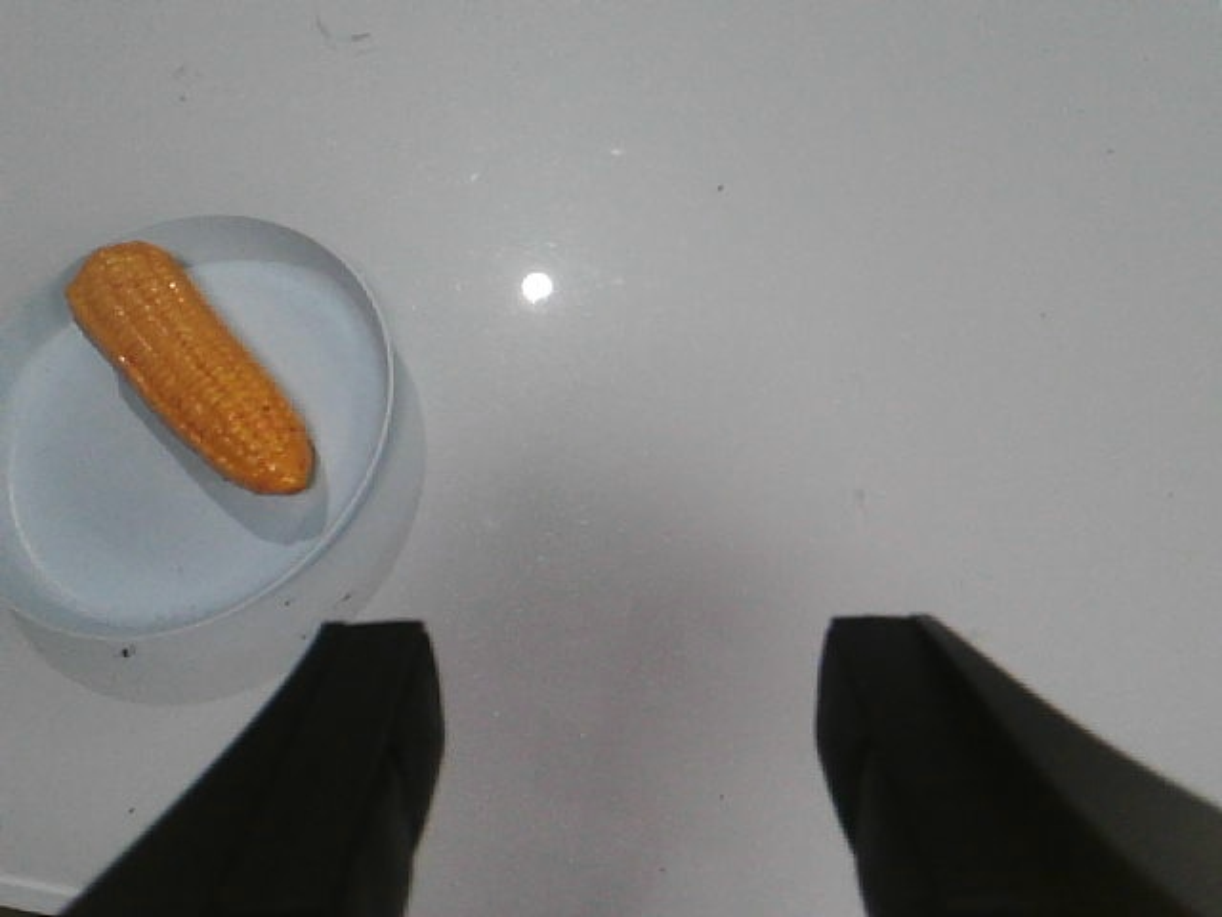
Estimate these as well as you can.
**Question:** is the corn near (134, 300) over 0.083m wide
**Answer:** No

